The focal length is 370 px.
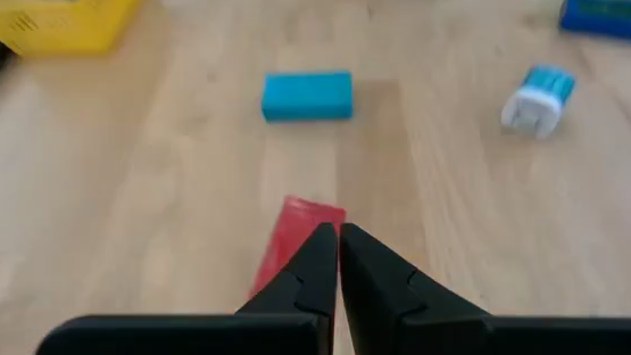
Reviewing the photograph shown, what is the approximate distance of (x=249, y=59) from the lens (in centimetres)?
30.3

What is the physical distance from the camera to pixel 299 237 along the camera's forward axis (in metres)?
0.206

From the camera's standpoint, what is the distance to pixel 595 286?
0.604ft

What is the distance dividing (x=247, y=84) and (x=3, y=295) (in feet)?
0.668

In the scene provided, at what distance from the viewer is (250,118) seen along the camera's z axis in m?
0.264

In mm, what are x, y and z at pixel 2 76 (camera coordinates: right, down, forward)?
(-281, -90, 315)

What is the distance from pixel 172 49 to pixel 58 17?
90mm

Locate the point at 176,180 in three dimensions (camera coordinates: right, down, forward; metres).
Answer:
(-0.091, 0.002, 0.237)

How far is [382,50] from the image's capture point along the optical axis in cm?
29.8

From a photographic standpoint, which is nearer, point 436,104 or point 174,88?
point 436,104

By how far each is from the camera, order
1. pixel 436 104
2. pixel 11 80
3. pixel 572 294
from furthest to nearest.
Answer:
pixel 11 80, pixel 436 104, pixel 572 294

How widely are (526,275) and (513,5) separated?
0.246m

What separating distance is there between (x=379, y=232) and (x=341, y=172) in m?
0.046

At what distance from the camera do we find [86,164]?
9.84 inches

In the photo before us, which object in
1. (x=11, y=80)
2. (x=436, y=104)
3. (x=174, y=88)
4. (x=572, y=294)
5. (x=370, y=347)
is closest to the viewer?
(x=370, y=347)

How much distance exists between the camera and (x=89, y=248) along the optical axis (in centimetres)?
21.3

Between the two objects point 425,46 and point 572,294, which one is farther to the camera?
point 425,46

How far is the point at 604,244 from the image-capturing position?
0.642 ft

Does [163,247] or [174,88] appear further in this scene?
[174,88]

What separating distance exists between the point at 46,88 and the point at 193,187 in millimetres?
186

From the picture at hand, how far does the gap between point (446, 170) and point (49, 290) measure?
0.786 feet

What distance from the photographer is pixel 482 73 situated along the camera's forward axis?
27.5cm

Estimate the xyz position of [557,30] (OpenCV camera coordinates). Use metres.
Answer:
(0.193, -0.117, 0.296)
